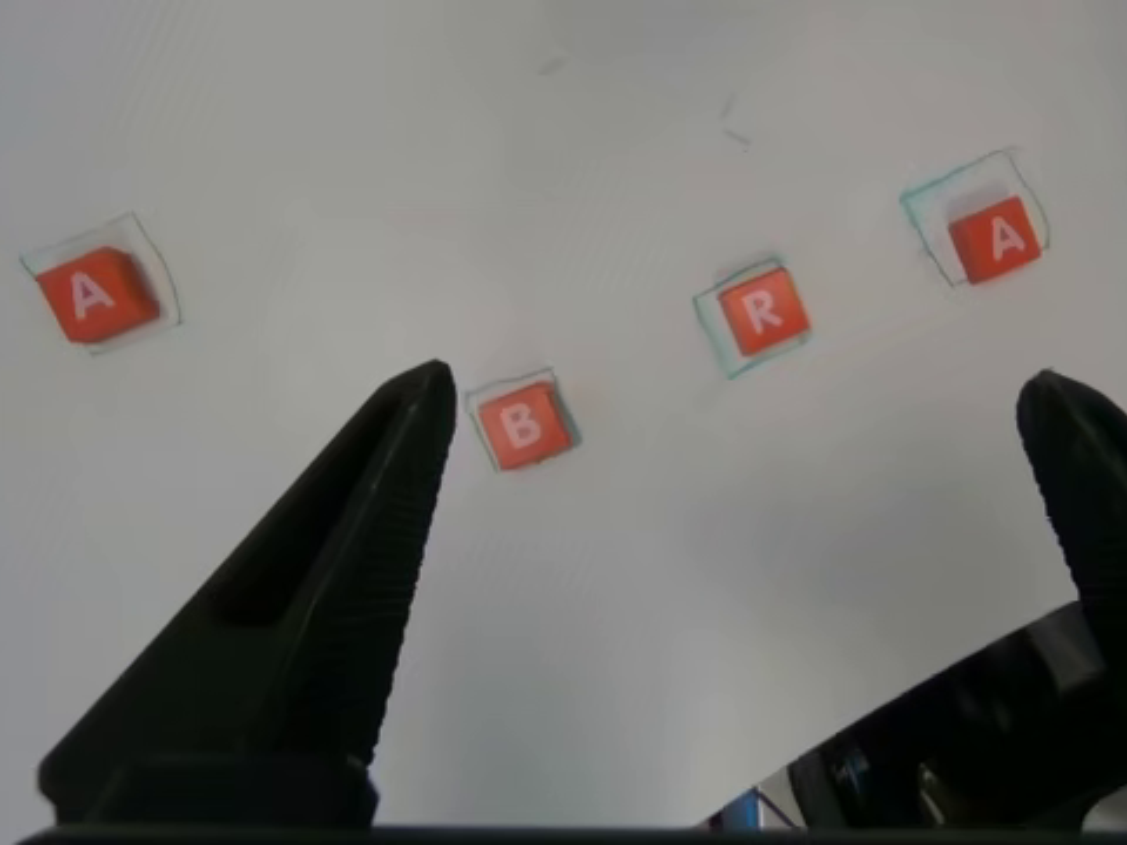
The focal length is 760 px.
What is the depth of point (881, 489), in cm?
34.7
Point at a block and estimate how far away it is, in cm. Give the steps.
Position in the image: (104, 303)
Edge pixels: (82, 257), (116, 335)
Size in pixels = √((116 − 82)² + (335 − 257)²) = 85 px
True size ≈ 3.3 cm
Depth = focal length × true size / size in pixels = 760 × 3.3 / 85 = 29.5 cm
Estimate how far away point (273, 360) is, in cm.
32.2
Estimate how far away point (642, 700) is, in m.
0.338
